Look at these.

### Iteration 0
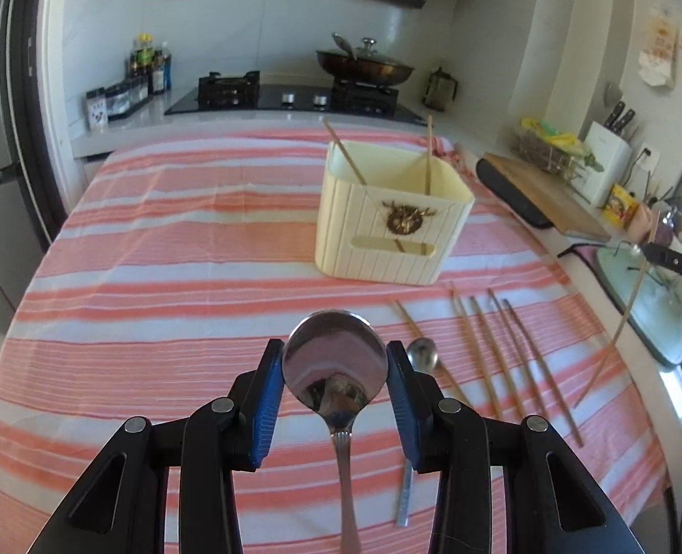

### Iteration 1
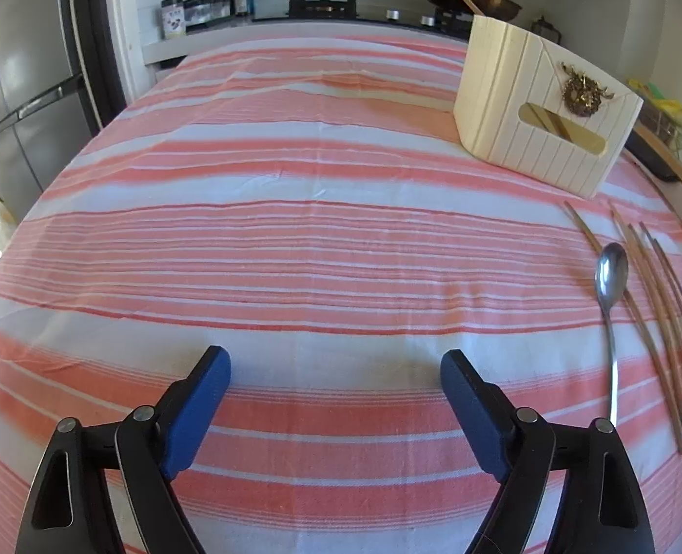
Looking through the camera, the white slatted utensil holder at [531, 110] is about 174 mm away.
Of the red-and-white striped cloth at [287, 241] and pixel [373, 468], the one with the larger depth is the red-and-white striped cloth at [287, 241].
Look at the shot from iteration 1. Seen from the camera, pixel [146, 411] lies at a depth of 66 mm.
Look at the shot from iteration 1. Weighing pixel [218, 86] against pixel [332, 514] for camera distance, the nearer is pixel [332, 514].
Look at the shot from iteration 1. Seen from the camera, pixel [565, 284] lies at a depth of 149 mm.
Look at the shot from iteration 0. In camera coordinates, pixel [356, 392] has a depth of 102 mm.
